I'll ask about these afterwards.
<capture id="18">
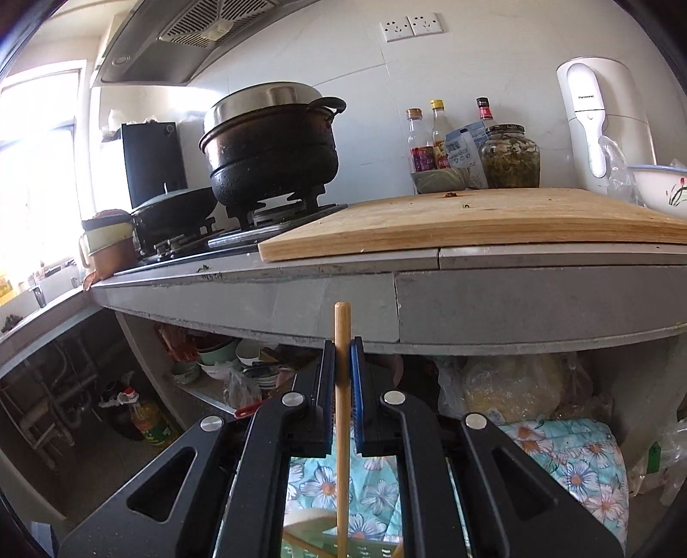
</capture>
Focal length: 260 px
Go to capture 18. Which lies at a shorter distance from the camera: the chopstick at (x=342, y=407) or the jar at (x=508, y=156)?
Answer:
The chopstick.
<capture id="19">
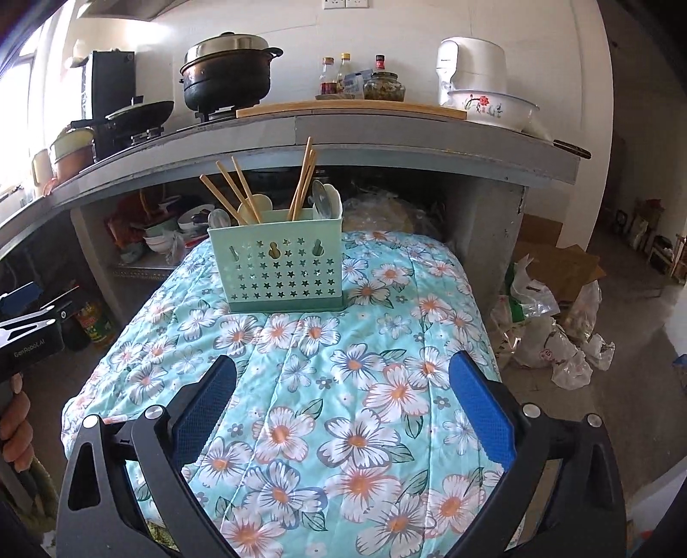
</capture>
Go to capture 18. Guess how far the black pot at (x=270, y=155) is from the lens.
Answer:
Approximately 39.8 cm.
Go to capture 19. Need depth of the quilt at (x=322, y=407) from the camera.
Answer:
Approximately 26.8 cm.
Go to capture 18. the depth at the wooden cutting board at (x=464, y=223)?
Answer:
Approximately 16.2 cm.
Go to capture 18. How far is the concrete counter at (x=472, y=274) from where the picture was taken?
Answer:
Approximately 15.8 cm.
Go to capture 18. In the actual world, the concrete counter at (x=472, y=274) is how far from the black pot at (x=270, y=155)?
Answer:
Approximately 38.0 cm.
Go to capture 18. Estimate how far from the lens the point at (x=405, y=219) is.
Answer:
Approximately 20.5 cm.
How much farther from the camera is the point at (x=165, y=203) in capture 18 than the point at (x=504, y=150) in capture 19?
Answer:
19.8 cm.
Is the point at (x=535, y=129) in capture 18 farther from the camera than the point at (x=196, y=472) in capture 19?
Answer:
Yes.
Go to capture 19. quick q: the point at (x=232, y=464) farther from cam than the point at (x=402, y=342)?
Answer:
No.
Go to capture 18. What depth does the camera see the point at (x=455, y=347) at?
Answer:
Approximately 18.1 cm.
